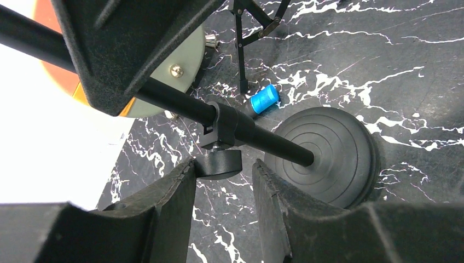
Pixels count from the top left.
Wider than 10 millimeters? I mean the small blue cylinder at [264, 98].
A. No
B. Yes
B.
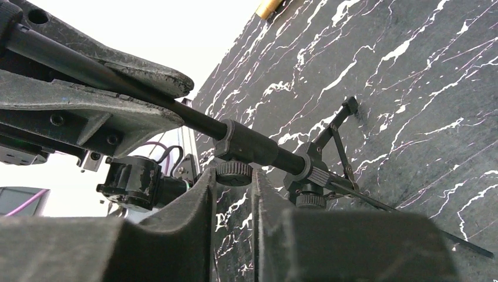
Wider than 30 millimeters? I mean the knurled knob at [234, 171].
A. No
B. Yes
A.
